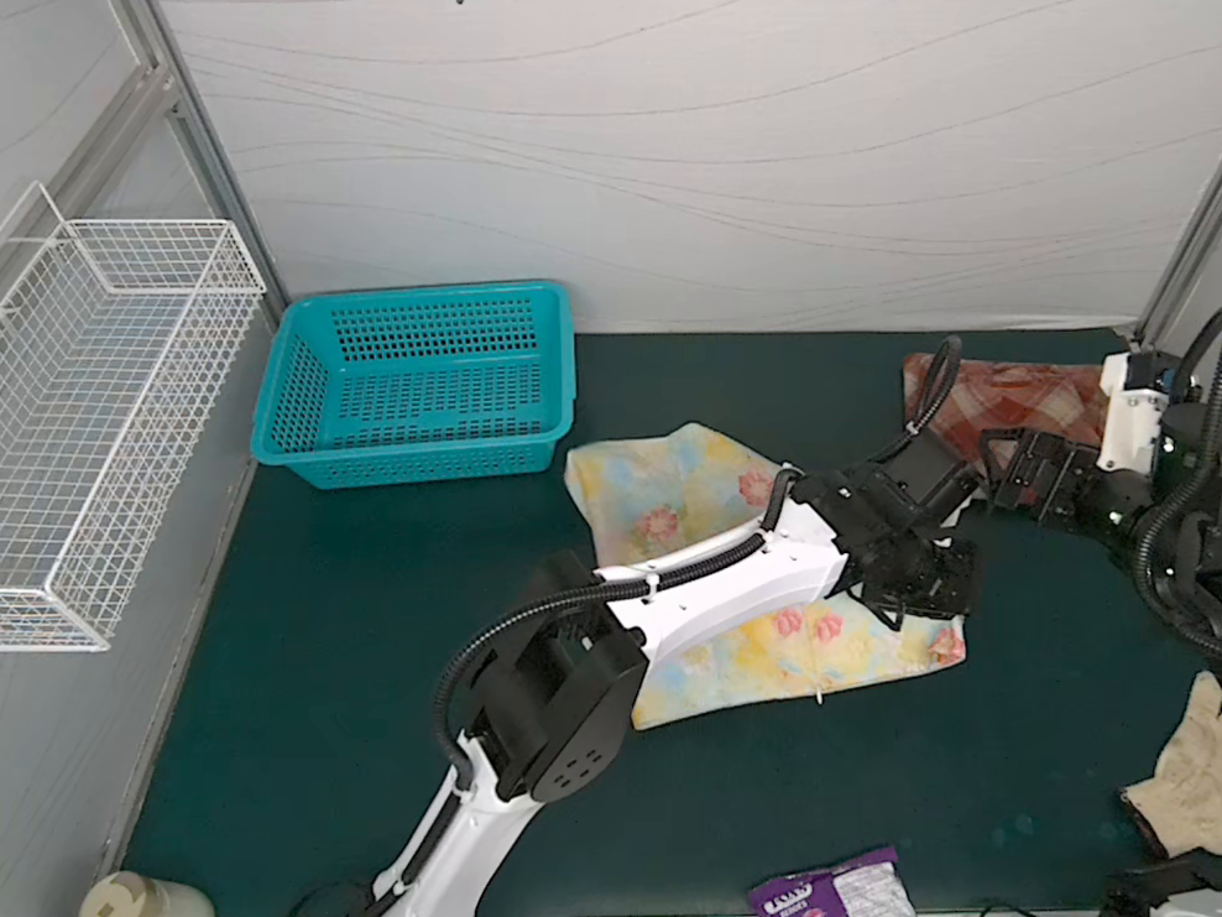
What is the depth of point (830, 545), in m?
0.62
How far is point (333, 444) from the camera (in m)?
1.12
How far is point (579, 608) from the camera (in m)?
0.56
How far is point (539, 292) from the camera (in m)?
1.15
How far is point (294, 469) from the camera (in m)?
1.02
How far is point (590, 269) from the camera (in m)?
1.19
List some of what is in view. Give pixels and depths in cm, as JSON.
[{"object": "teal plastic basket", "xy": [466, 385], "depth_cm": 118.1}]
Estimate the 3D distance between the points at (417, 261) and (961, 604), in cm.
80.0
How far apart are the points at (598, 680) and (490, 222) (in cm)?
76.3
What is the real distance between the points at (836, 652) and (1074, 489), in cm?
34.1
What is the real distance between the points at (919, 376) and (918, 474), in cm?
49.5
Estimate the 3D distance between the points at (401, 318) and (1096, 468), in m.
0.85
